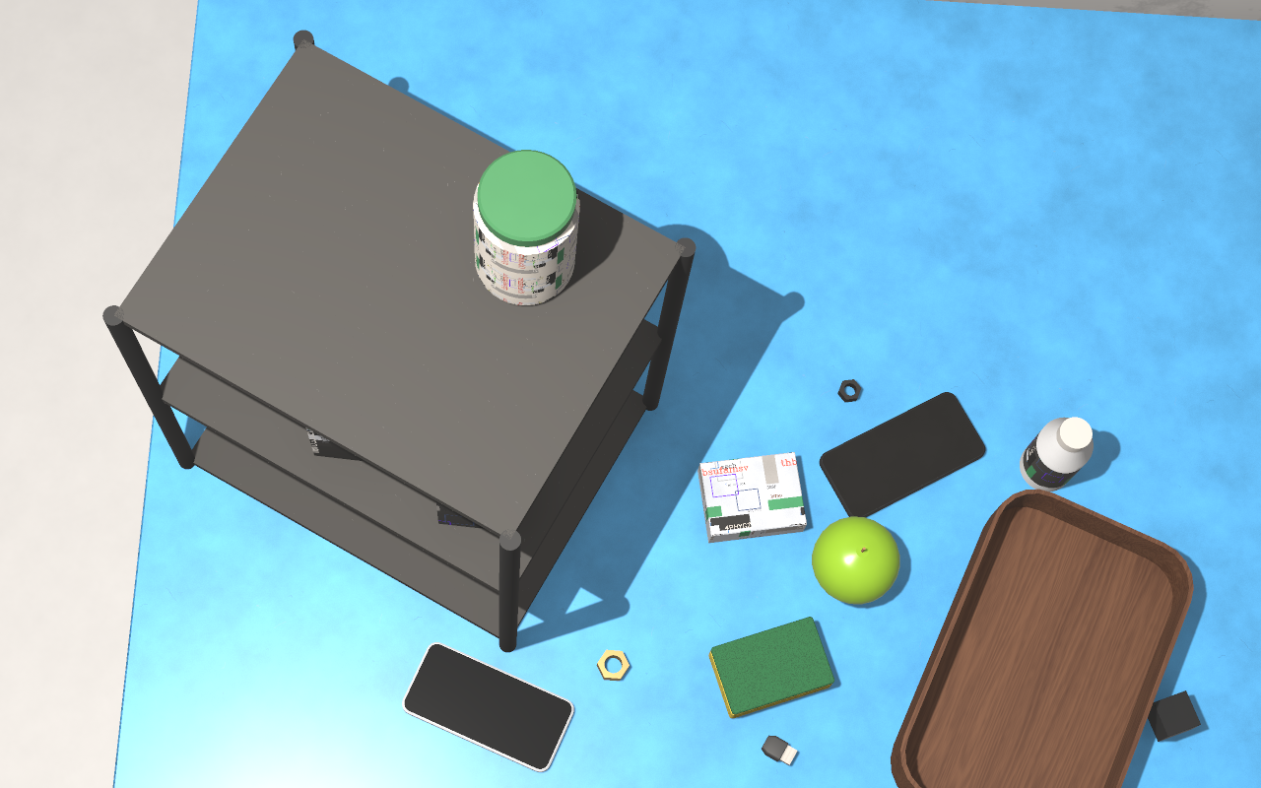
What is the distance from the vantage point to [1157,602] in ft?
6.67

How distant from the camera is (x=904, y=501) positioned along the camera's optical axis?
205.0cm

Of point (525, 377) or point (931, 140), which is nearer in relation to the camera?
point (525, 377)

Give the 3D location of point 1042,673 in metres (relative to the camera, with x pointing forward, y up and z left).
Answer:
(2.005, -0.260, -0.384)

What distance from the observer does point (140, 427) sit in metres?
2.72

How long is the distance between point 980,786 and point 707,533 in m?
0.34

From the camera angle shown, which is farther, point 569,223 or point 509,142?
point 509,142

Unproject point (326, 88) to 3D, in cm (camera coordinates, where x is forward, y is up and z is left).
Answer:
(169.8, 24.1, 24.0)

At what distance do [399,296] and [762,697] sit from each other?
0.55 meters

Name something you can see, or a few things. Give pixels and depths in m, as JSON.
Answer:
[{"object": "jar", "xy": [525, 227], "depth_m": 1.529}, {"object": "plug", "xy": [778, 750], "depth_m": 1.958}]

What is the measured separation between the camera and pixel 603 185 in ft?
6.99

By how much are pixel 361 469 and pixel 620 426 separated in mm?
320

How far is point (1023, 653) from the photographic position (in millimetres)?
2009

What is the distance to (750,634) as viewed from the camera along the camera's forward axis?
2003 millimetres

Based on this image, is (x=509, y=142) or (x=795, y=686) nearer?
(x=795, y=686)

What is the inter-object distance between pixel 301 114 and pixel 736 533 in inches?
23.18

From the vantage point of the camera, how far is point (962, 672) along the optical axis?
2001mm

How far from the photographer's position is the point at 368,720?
6.425 ft
